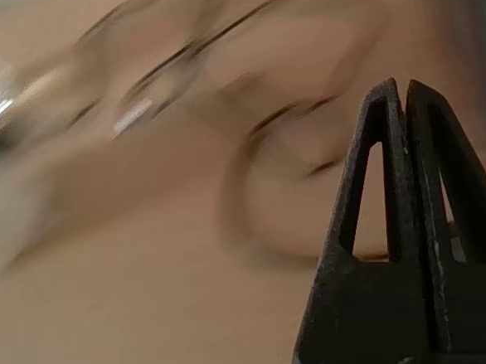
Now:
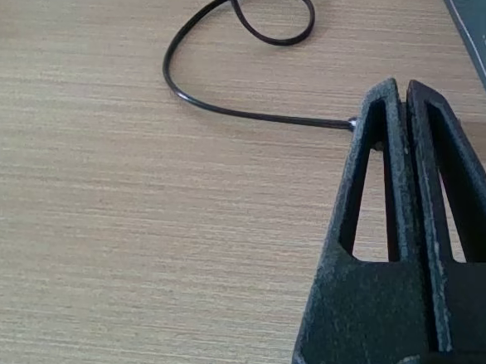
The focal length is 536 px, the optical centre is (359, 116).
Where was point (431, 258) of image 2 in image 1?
on the gripper
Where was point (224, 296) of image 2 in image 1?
out of view
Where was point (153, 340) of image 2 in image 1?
out of view
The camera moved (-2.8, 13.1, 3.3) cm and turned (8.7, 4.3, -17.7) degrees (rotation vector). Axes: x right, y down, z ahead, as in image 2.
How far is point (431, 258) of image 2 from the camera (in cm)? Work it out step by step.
Same point in image 1: it moves with the camera, so can't triangulate
Estimated depth ~ 8.2 cm
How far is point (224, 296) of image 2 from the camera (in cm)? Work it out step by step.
Same point in image 1: out of view, so can't triangulate
Estimated depth ~ 23.9 cm
